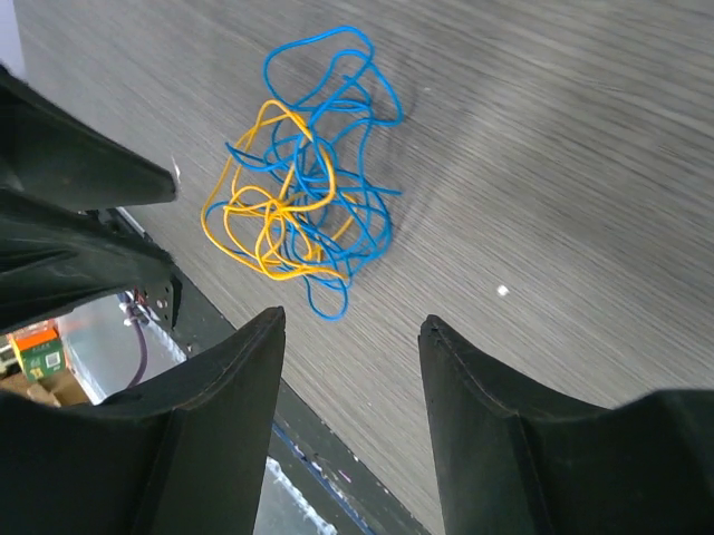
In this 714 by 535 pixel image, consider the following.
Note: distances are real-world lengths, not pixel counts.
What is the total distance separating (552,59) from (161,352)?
0.49 m

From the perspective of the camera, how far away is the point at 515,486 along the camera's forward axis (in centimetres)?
6.2

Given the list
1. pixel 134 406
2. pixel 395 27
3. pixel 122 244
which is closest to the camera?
pixel 134 406

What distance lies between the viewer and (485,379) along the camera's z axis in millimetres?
87

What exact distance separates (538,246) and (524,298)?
0.03 metres

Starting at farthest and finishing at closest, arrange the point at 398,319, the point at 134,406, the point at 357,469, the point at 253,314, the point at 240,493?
the point at 253,314, the point at 357,469, the point at 398,319, the point at 240,493, the point at 134,406

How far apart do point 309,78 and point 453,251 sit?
119 millimetres

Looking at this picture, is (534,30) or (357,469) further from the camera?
(357,469)

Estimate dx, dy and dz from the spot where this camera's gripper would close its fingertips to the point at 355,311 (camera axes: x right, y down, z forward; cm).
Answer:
(0.1, 0.9, 12.0)

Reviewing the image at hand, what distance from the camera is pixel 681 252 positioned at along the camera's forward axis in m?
0.15

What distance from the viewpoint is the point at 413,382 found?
0.26 m

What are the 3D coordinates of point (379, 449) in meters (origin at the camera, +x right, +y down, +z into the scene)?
(0.015, 0.126, 0.300)

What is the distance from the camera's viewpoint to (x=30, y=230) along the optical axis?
0.489ft

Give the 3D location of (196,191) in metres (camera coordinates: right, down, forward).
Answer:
(-0.128, -0.060, 0.343)

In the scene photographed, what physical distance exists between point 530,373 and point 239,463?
6.06 inches

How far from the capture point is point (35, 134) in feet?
0.63

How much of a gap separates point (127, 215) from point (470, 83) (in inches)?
15.48

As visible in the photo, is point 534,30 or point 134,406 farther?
point 534,30

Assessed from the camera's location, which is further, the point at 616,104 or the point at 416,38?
the point at 416,38

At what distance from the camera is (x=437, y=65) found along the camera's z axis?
7.22 inches

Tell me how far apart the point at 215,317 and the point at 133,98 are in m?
0.20

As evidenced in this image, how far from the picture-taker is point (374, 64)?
20.2 cm

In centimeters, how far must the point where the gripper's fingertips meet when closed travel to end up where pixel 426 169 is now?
9.0

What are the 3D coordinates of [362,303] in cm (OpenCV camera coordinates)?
(0.2, 2.2, 26.3)

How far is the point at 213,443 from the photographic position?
0.08m

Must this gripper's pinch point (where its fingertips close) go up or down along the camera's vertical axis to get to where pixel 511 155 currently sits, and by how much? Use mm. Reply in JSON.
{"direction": "up", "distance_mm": 63}

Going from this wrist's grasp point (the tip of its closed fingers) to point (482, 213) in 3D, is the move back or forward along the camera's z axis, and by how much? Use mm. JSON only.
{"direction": "forward", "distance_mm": 44}
